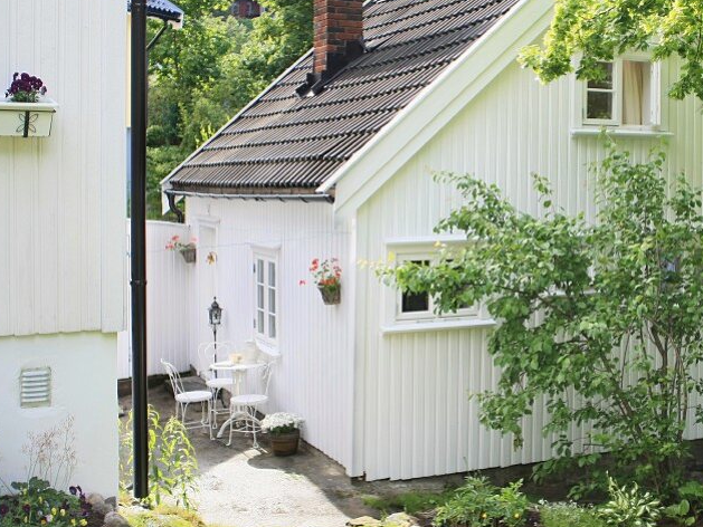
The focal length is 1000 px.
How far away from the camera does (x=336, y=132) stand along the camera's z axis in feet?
35.6

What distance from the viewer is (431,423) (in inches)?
400

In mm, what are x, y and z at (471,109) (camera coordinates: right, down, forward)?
(1223, -1571, 10151)

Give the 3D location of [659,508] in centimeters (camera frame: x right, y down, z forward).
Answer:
(280, 223, 897)

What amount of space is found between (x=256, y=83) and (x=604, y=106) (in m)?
16.0

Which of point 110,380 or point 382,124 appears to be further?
point 382,124

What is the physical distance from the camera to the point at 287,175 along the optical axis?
424 inches

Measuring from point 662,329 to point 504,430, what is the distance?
5.93 feet

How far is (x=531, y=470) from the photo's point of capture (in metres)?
10.5

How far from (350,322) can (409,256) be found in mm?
915

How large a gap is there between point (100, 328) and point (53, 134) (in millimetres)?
1422

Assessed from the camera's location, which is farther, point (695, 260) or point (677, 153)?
point (677, 153)

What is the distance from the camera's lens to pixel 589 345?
925cm

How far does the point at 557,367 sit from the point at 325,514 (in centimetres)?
247

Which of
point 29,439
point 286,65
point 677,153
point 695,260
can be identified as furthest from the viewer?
point 286,65

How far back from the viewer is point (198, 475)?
953 centimetres

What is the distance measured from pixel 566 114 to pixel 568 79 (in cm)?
37

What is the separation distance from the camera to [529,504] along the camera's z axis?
8.69m

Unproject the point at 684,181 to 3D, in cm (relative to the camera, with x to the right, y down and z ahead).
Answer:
(327, -81, 962)

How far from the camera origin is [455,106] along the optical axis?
9960 mm

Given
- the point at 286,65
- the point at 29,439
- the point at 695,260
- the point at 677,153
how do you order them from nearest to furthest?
the point at 29,439
the point at 695,260
the point at 677,153
the point at 286,65

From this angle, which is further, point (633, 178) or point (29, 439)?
point (633, 178)

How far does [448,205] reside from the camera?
10195 mm
